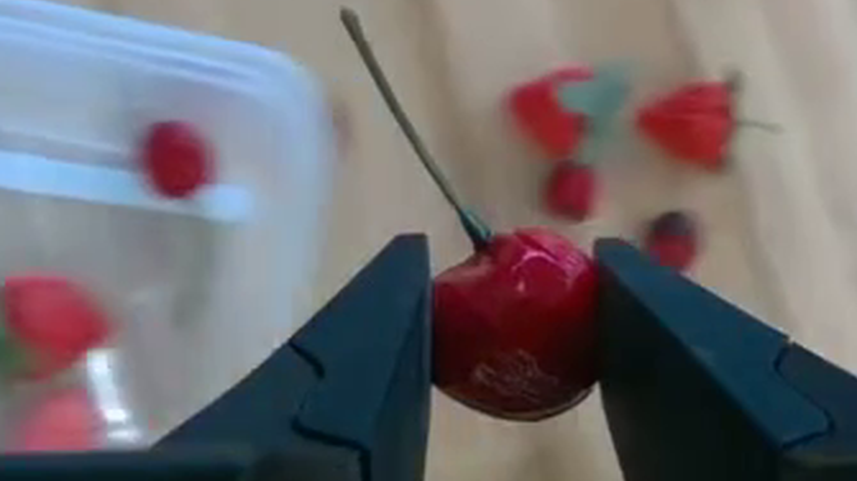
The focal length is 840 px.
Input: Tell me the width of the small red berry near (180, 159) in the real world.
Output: About 2.3 cm.
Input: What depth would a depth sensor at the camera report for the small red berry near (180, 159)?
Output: About 27.6 cm.
